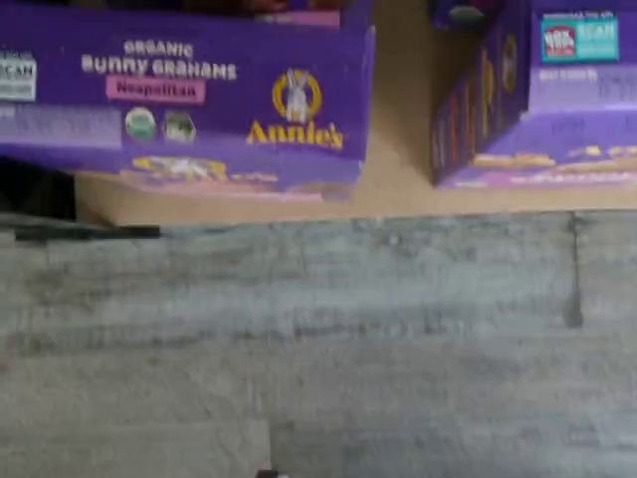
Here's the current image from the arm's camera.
I want to know how far the surface at [67, 167] is from the surface at [348, 142]. Use a full sentence. Answer: distance from the surface at [67, 167] to the surface at [348, 142] is roughly 12.8 centimeters
Depth to the surface at [348, 142], please. Use a full sentence. Answer: The surface at [348, 142] lies at roughly 19.5 centimeters from the camera.
Give an estimate of the distance between the surface at [306, 426] and the surface at [34, 65]. Reply in plain English. Answer: Straight-line distance, the surface at [306, 426] to the surface at [34, 65]: 33.9 centimeters.
i need the depth for the surface at [306, 426]
Use a full sentence. Answer: The surface at [306, 426] is at a depth of 46.1 centimeters.
Please give distance of the surface at [431, 400] from the surface at [153, 312]. Use a full sentence. Answer: The segment joining the surface at [431, 400] and the surface at [153, 312] has a length of 22.5 centimeters.
Please tell me the depth of the surface at [144, 30] as seen from the camera. Use a full sentence. Answer: The surface at [144, 30] appears at a camera distance of 19.4 centimeters.
What distance is the surface at [431, 400] from the camera at? Use a full sentence. Answer: From the lens, the surface at [431, 400] is about 45.9 centimeters away.
Along the viewing direction, how far away is the surface at [67, 167]? Use a full sentence. Answer: From where the picture was taken, the surface at [67, 167] is about 25.0 centimeters away.
